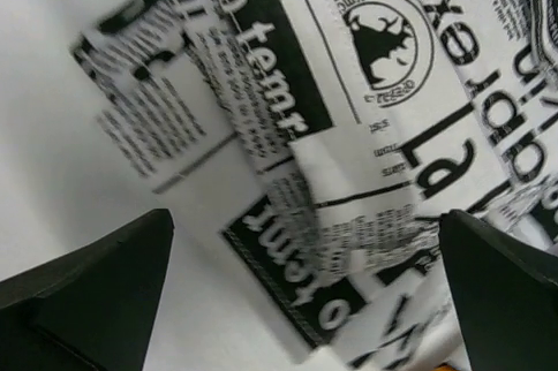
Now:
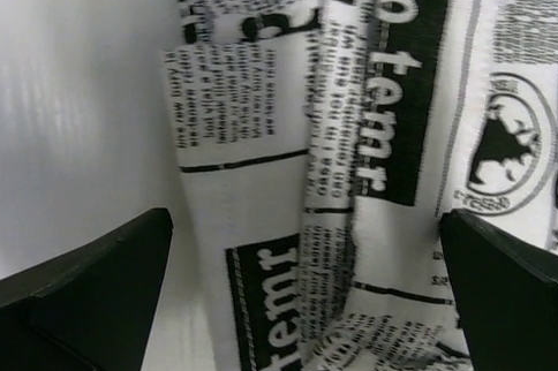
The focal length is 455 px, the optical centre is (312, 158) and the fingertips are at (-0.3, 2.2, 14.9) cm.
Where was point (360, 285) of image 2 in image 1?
[321, 204]
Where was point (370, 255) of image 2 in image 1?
[319, 179]
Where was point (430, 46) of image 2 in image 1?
[273, 8]
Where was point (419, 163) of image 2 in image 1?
[319, 93]
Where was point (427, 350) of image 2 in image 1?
[408, 227]
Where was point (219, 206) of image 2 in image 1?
[196, 204]
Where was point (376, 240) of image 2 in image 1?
[319, 166]
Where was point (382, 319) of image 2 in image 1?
[357, 221]
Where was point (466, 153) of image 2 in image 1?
[353, 66]
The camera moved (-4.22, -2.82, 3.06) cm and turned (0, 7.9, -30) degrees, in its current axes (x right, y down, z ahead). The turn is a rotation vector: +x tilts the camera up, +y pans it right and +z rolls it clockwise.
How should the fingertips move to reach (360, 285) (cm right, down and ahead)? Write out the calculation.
Same point in image 1: (321, 204)
Lens distortion: small
With the camera's turn undone = (321, 204) rotated by (0, -7.9, 30) degrees = (236, 187)
Disparity in x = 236 − 360 = -124 px
Pixels from centre = 236 − 312 = -76 px
Depth = (focal length × move right − pixels from centre × move ahead) / disparity = (455 × (-4.22) − (-76) × 3.06) / (-124) = (-1920.1 − (-232.56)) / (-124) = -1687.54 / (-124) = 13.6 cm
Right of the camera = (x − centre x) × depth / focal length = (360 − 312) × 13.6 / 455 = 1.4 cm
Down from the camera = (y − centre y) × depth / focal length = (285 − 158) × 13.6 / 455 = 3.8 cm
Offset = (right, down, depth) − fingertips = (1.4, 3.8, 13.6) − (-0.3, 2.2, 14.9) = (1.7, 1.6, -1.3) cm
Is that point where the fingertips would close? yes
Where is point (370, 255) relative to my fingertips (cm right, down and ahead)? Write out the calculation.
Same point in image 1: (319, 179)
Lens distortion: small
With the camera's turn undone = (319, 179) rotated by (0, -7.9, 30) degrees = (247, 164)
Disparity in x = 247 − 370 = -123 px
Pixels from centre = 247 − 312 = -65 px
Depth = (focal length × move right − pixels from centre × move ahead) / disparity = (455 × (-4.22) − (-65) × 3.06) / (-123) = (-1920.1 − (-198.9)) / (-123) = -1721.2 / (-123) = 14.0 cm
Right of the camera = (x − centre x) × depth / focal length = (370 − 312) × 14.0 / 455 = 1.8 cm
Down from the camera = (y − centre y) × depth / focal length = (255 − 158) × 14.0 / 455 = 3.0 cm
Offset = (right, down, depth) − fingertips = (1.8, 3.0, 14.0) − (-0.3, 2.2, 14.9) = (2.1, 0.8, -0.9) cm
Is that point where the fingertips would close? maybe
